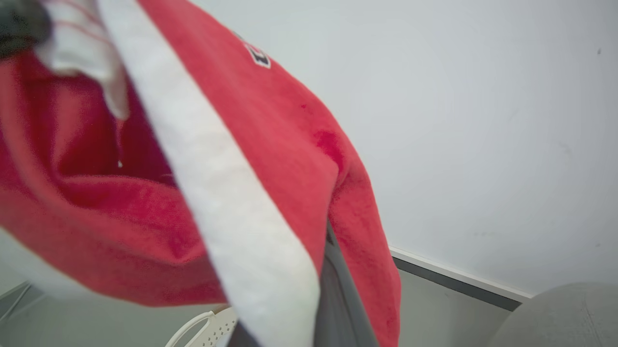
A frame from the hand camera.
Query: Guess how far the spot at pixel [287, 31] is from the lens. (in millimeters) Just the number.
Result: 581
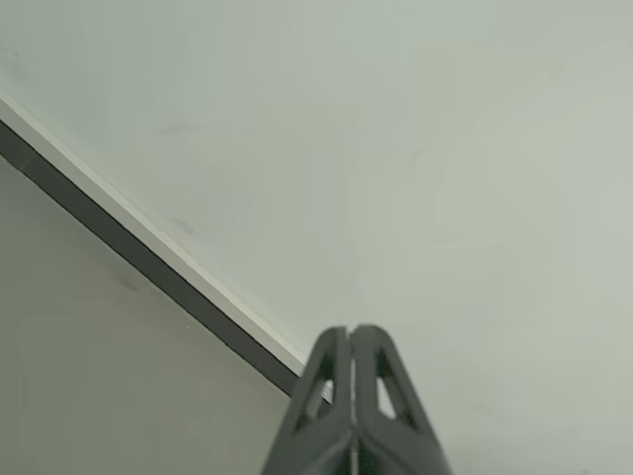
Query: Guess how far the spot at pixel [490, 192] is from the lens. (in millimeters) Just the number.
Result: 656
